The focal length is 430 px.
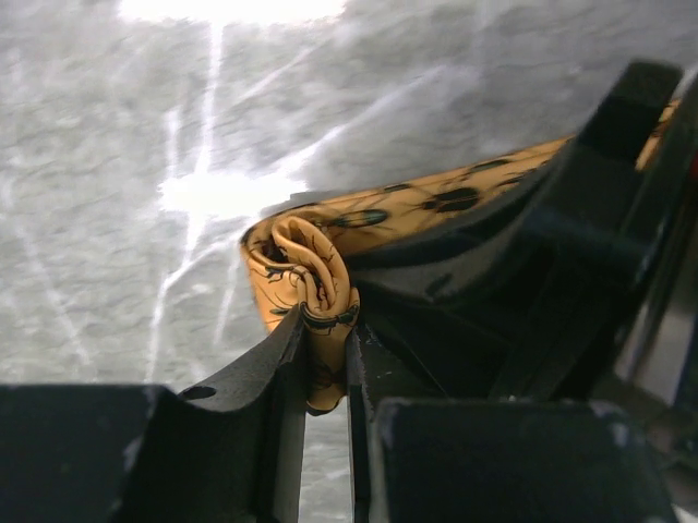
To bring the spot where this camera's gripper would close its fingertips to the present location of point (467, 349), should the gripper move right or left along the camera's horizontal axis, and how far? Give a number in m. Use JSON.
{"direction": "right", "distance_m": 0.037}

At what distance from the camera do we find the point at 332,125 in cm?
16.1

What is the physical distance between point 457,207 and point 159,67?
122 millimetres

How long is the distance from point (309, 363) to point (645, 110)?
0.328ft

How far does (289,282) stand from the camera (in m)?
0.14

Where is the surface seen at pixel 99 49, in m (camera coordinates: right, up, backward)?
(-0.089, 0.078, -0.152)

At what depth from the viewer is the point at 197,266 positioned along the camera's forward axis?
190mm

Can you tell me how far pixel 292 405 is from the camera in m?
0.09

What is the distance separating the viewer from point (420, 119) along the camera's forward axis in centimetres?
15.8

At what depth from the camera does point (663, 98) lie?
0.255 feet

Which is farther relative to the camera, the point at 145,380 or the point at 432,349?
the point at 145,380

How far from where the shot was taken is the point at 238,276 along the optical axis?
0.629ft

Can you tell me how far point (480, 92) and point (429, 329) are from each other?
0.09 metres

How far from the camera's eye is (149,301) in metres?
0.20

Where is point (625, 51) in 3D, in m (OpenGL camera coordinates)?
(0.096, 0.073, -0.145)

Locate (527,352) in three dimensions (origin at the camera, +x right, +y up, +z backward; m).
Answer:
(0.034, -0.017, -0.080)

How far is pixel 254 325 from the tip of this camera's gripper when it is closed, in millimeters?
67

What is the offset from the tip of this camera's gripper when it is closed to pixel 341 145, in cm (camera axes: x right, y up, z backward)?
(0.4, 6.3, -1.5)

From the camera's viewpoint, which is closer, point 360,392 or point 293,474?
point 360,392

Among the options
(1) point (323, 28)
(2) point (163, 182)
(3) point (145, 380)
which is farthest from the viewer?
(3) point (145, 380)

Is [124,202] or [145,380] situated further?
[145,380]

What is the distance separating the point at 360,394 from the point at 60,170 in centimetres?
16.6

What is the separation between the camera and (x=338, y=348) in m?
0.13

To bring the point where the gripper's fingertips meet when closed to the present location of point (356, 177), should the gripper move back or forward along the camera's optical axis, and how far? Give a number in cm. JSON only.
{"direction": "forward", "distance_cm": 2.0}

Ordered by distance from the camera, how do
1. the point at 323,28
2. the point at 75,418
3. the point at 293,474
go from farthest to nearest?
the point at 323,28 → the point at 293,474 → the point at 75,418

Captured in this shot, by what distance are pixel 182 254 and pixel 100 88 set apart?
0.233 feet

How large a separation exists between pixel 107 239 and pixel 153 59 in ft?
0.26
